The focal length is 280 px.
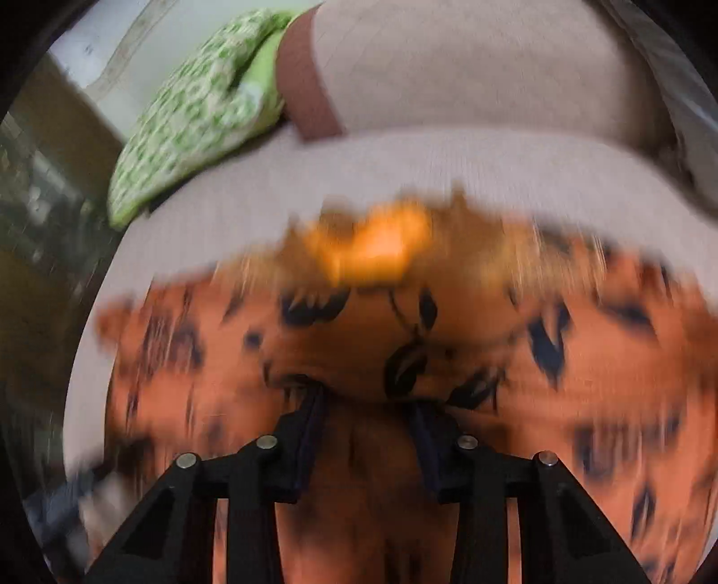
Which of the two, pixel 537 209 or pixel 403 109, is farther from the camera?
pixel 403 109

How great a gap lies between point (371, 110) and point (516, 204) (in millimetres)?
217

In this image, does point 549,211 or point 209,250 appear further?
point 209,250

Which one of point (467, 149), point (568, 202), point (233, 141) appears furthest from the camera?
point (233, 141)

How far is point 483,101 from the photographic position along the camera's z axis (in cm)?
22.5

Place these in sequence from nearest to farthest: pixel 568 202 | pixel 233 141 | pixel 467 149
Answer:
pixel 568 202
pixel 467 149
pixel 233 141

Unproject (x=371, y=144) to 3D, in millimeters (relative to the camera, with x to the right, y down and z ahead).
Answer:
(12, -222, 316)

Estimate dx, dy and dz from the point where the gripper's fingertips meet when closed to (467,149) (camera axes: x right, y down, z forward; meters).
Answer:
(0.120, -0.225, 0.134)

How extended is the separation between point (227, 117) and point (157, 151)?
6.88 inches

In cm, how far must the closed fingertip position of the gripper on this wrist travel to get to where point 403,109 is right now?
32.4

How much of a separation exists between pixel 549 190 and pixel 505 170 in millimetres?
52

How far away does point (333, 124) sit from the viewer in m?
0.316

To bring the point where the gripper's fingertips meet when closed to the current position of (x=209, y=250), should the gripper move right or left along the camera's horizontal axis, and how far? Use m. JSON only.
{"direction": "left", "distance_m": 0.208}

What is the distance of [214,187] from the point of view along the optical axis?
41.8 cm

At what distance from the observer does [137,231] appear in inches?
20.67

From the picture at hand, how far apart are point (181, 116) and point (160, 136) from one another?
0.242 ft

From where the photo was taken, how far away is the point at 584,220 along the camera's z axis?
0.183 metres

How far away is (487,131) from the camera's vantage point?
25.4 centimetres

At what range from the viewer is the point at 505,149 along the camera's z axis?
0.807 feet

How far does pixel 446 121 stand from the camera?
26.5cm

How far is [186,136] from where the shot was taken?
1.006ft

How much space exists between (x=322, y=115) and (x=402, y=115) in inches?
4.40

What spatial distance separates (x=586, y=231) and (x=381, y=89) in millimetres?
279

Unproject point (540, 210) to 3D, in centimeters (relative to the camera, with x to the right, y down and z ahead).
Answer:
(16.3, -9.5, 20.4)

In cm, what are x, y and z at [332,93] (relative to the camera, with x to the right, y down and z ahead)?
(-4.0, -29.1, 28.0)

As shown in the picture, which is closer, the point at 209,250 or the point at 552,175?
the point at 552,175
